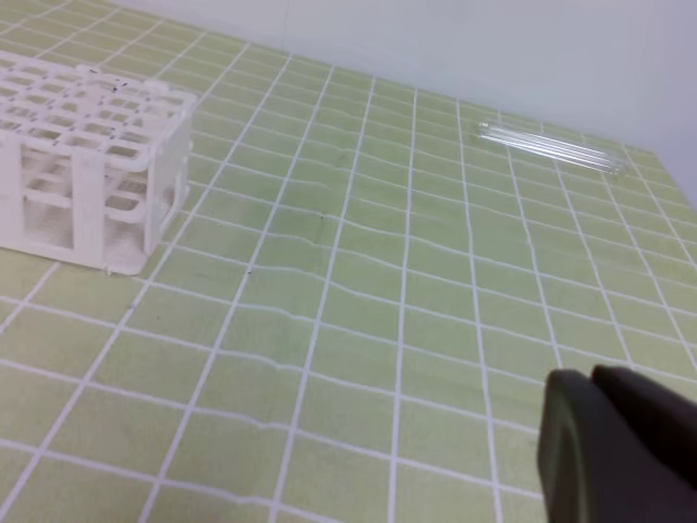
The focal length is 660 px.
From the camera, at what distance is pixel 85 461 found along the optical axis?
0.269 metres

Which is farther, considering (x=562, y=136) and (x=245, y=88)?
(x=562, y=136)

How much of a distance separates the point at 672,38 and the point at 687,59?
30mm

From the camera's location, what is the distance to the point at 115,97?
381 mm

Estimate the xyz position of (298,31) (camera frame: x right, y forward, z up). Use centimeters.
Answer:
(-4.3, 75.7, 28.3)

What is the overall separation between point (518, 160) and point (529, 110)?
14.7 cm

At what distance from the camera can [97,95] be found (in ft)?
1.243

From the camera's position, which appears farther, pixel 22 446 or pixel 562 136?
pixel 562 136

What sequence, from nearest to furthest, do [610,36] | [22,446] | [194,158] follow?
[22,446] < [194,158] < [610,36]

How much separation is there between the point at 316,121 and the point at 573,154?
0.927 feet

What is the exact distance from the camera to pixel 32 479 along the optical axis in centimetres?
25.6

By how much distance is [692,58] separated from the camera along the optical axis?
28.42 inches

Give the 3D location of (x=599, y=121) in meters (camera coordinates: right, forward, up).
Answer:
(0.305, 0.774, 0.184)

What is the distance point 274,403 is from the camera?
1.045ft

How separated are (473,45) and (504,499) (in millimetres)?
572

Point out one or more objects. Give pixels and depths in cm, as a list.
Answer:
- holder [87, 163]: 32.5 cm

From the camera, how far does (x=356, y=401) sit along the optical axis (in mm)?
333

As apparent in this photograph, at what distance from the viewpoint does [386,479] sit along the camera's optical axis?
0.298m
